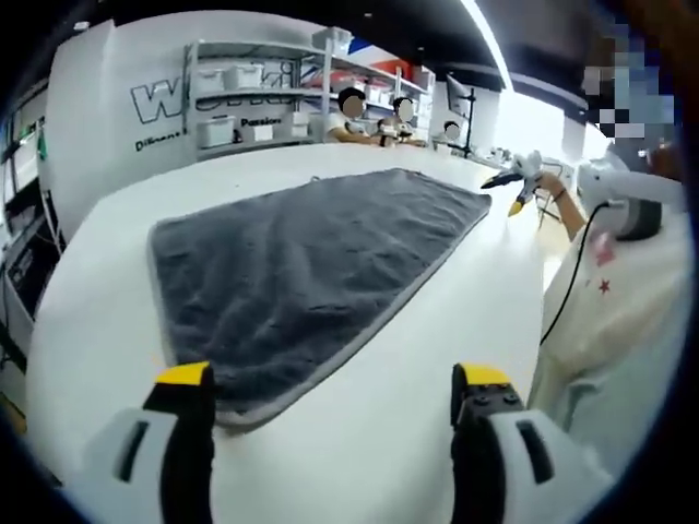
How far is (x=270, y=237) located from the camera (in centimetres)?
26.2

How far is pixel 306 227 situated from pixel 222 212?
146mm

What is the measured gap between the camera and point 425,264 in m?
0.246

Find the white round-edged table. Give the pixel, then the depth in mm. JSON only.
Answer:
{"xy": [437, 360], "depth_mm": 152}

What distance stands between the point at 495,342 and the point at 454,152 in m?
2.313

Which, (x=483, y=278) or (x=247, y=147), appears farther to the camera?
(x=247, y=147)

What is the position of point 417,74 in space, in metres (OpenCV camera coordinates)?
(1.615, -4.010, 3.505)

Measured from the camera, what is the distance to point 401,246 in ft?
0.895

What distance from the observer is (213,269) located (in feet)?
0.683

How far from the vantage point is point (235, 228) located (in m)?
0.275

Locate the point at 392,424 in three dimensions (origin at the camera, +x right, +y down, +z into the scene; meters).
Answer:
(0.031, 0.099, 0.112)

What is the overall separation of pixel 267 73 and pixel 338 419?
3.211m

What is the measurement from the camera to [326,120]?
1.763m

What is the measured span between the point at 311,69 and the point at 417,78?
2.716 metres

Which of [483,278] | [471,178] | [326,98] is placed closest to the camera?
[483,278]

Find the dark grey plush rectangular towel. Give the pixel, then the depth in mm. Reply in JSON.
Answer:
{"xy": [306, 262], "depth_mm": 228}

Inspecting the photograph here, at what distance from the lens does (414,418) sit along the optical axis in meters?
0.114

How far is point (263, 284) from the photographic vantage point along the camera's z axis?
0.195 m

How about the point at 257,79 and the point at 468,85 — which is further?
the point at 468,85

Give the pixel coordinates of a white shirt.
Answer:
[612,295]
